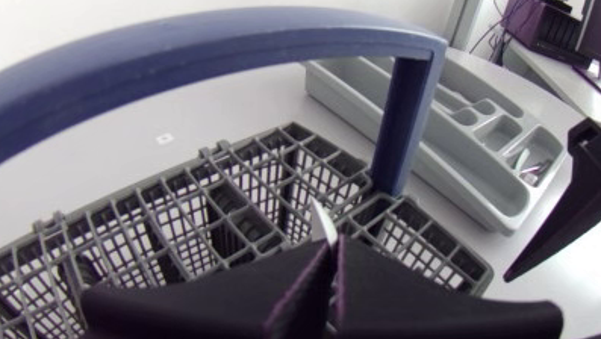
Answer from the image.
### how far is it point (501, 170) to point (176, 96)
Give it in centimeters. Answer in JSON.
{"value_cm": 43.1}

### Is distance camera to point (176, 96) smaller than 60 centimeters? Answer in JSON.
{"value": true}

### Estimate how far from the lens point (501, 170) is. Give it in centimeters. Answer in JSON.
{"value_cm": 34.9}

